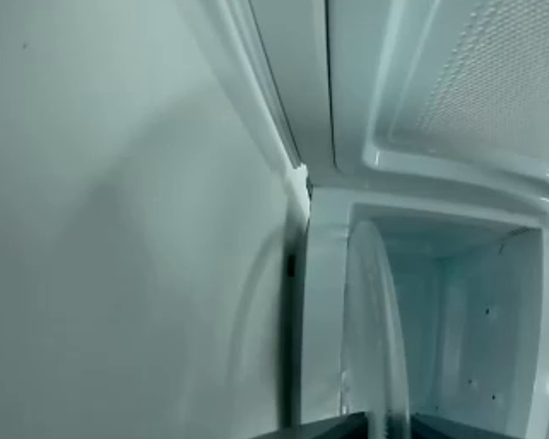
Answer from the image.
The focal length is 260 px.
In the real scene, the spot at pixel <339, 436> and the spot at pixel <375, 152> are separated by 0.140 m, point to point.
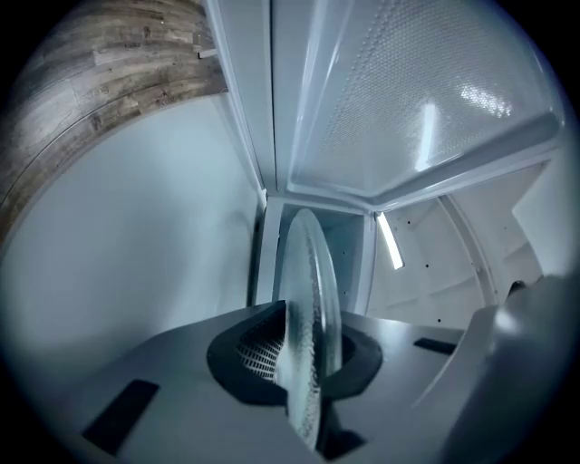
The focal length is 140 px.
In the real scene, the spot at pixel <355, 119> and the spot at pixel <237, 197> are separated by 0.134 m, point to point.
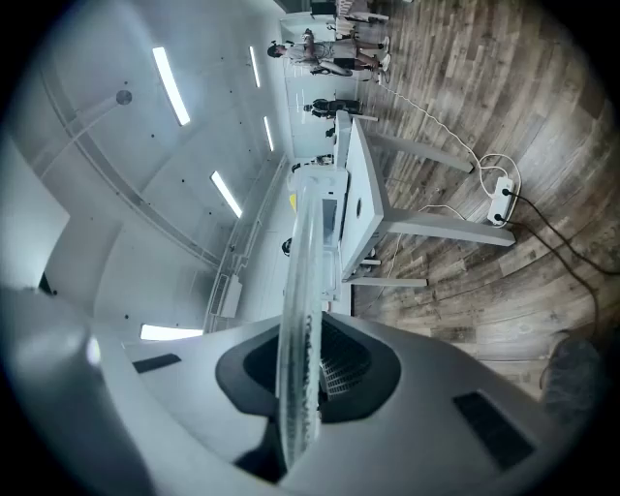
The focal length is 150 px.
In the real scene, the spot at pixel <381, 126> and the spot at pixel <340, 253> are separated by 2.279 m, point to point.
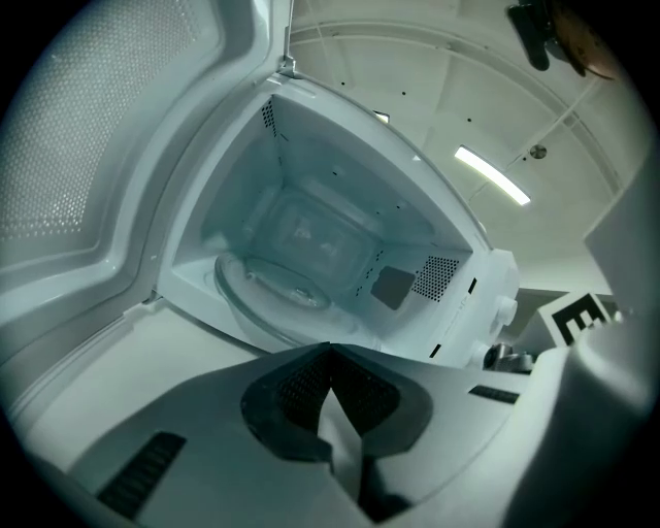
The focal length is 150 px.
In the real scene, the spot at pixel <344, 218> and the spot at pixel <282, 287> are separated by 0.230 m, point to point.
